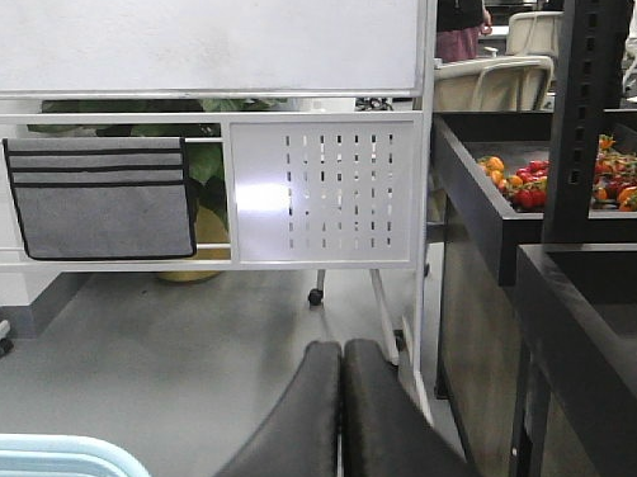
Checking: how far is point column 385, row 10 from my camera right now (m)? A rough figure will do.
About 1.31 metres from the camera.
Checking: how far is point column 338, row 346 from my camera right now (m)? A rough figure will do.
About 0.11 metres from the camera.
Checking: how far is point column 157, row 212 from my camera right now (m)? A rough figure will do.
About 1.48 metres from the camera.
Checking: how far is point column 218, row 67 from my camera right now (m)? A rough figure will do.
About 1.36 metres from the camera.
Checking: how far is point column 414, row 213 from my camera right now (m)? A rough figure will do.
About 1.46 metres from the camera.
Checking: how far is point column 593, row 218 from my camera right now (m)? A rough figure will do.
About 0.82 metres from the camera.
